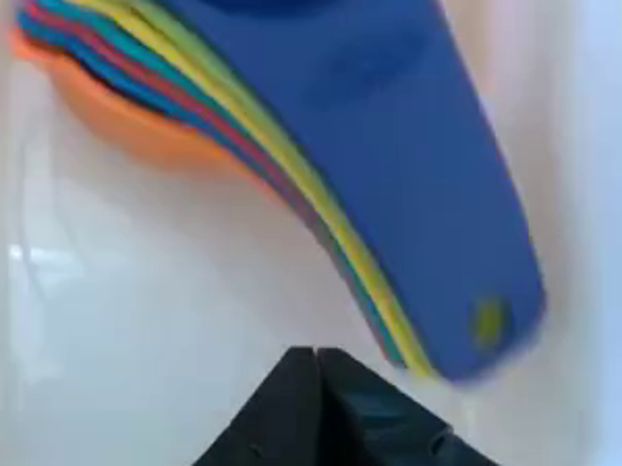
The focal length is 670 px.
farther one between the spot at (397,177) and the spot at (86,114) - the spot at (86,114)
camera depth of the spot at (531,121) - 230 mm
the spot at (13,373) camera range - 170 mm
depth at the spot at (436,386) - 204 mm
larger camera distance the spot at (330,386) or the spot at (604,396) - the spot at (604,396)
